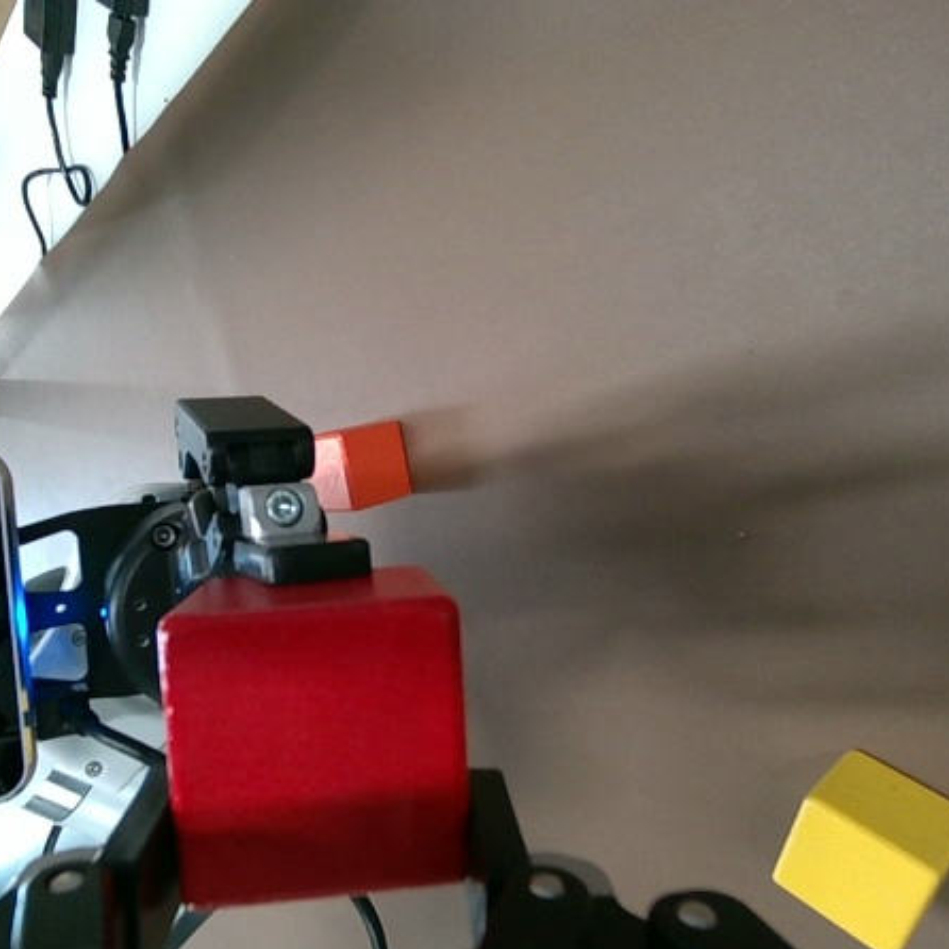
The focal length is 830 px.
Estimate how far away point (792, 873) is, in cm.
33.5
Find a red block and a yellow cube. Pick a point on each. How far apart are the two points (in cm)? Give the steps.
Red block: pixel (313, 696), depth ≈ 13.8 cm
Yellow cube: pixel (873, 845), depth ≈ 30.7 cm
Gap across the image ≈ 21.7 cm
Depth gap = 30.7 - 13.8 = 16.9 cm
Straight-line distance = √(gap across the image² + depth gap²) = √(21.7² + 16.9²) = 27.5 cm
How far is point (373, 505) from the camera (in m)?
0.51
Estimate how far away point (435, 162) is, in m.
0.45
